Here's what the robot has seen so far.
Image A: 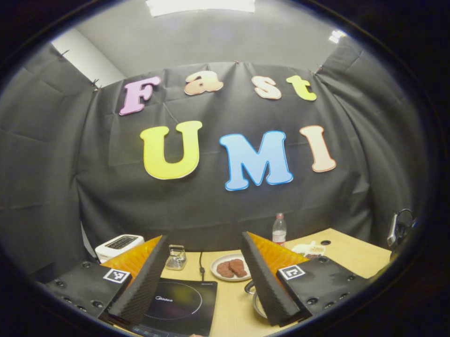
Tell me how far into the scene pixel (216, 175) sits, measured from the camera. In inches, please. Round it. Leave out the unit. 29
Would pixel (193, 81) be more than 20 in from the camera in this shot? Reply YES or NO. YES
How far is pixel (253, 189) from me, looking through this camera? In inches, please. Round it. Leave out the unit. 29
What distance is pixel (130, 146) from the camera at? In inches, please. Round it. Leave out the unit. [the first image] 28
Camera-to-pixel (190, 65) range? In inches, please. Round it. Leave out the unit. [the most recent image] 36
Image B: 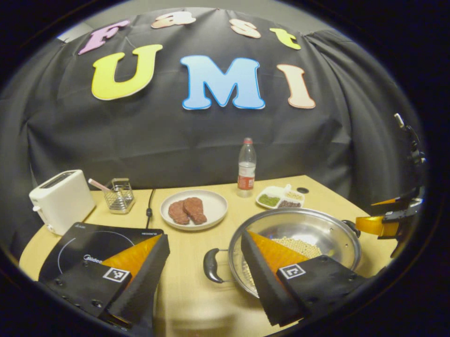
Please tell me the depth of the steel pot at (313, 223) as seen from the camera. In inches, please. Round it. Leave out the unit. 12
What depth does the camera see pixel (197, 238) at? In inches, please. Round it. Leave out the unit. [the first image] 27
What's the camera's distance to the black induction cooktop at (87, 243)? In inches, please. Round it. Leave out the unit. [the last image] 7
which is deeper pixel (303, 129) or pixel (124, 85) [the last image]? pixel (303, 129)
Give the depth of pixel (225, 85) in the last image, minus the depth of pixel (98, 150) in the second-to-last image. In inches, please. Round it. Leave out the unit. -6
